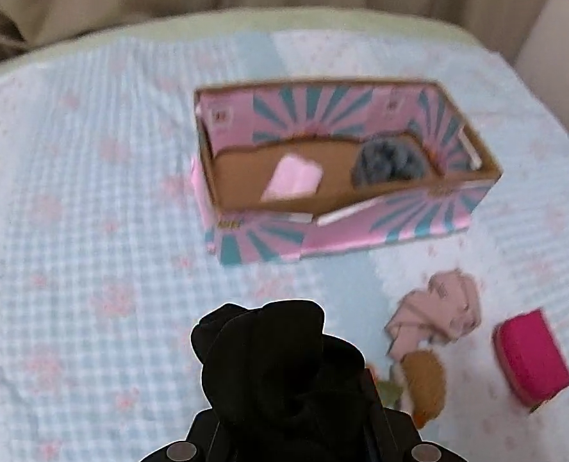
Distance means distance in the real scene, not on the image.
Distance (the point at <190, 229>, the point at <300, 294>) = 0.143 m
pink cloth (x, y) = <439, 307>
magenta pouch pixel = <531, 355>
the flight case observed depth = no flight case in this image
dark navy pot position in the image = can't see any dark navy pot
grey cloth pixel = <385, 161>
